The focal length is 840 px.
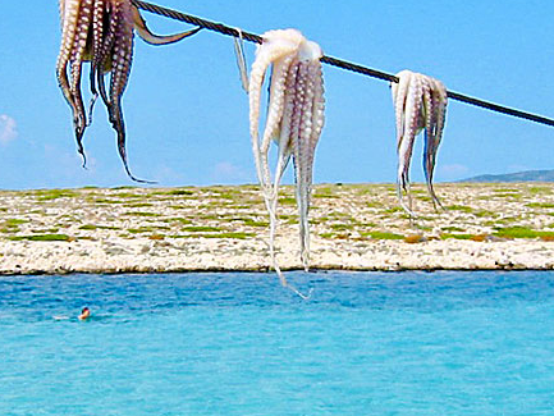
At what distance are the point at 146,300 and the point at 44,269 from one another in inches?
363

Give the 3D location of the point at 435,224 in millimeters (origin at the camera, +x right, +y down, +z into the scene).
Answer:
(9807, 1074, 53305)

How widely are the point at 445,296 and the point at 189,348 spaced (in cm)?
1430

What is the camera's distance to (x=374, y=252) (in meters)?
46.0

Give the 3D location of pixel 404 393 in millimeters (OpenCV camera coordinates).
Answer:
(3478, 5060, 23025)

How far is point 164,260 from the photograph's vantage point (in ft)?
146

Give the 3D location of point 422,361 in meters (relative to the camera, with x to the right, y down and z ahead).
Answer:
(4.59, 4.86, 26.77)

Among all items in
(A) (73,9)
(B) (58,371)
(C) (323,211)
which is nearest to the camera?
(A) (73,9)

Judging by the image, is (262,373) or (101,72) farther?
(262,373)

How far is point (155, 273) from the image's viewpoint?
1720 inches

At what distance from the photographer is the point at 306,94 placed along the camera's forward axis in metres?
5.36

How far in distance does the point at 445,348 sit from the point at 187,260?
1926 centimetres

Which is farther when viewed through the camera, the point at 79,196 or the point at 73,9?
the point at 79,196

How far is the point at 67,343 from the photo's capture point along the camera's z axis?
2881 cm

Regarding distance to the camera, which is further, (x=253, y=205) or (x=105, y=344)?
(x=253, y=205)

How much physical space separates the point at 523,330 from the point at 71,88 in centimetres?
2927

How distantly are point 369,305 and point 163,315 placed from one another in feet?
28.6

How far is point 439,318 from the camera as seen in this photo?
3342 cm

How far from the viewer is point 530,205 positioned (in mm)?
60305

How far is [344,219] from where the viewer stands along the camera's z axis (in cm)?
5463

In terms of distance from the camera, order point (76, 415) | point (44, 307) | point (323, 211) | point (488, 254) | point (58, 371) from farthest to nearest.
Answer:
point (323, 211) → point (488, 254) → point (44, 307) → point (58, 371) → point (76, 415)

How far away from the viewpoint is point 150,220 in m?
53.8

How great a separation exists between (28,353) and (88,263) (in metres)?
16.7
